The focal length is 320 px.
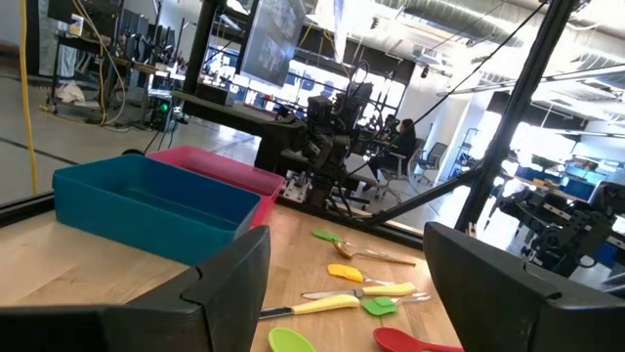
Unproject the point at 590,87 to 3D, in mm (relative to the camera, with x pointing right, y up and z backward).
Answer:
(3913, 1302, -4452)

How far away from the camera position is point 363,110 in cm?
67.8

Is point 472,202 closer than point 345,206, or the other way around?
point 472,202

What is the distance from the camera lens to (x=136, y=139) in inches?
151.76

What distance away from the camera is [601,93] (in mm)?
4434

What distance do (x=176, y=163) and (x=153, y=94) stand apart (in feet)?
13.459

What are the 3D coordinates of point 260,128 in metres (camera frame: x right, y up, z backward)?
(-0.187, 0.172, -1.080)

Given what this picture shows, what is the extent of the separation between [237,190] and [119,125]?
4324 mm

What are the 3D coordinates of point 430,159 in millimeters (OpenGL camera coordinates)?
(1814, 304, -4981)

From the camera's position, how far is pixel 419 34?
468.2 centimetres

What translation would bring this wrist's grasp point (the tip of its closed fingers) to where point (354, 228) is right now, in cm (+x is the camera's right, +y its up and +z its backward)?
(8.6, -9.9, -65.4)

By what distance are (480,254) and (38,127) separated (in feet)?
13.802

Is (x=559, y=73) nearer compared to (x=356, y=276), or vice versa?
(x=356, y=276)

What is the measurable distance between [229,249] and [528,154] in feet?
19.318

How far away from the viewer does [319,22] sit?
4756mm

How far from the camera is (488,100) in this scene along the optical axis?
15.782 ft

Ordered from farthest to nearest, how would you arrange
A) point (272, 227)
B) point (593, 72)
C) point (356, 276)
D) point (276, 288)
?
point (593, 72)
point (272, 227)
point (356, 276)
point (276, 288)

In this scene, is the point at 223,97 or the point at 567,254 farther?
the point at 223,97

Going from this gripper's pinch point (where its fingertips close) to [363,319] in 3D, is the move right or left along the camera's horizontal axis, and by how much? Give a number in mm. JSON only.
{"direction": "right", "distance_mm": 57}

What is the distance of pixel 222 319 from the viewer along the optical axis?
6.7cm

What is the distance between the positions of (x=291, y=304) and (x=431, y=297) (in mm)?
277

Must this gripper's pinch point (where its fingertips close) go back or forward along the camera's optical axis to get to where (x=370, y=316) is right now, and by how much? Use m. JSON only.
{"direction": "forward", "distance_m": 0.337}

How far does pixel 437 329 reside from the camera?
18.36 inches

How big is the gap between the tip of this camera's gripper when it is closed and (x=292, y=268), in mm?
414

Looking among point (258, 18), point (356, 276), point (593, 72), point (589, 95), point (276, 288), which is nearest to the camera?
point (276, 288)

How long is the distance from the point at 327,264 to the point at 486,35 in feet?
14.585

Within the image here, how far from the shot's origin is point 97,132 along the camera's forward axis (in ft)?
11.850
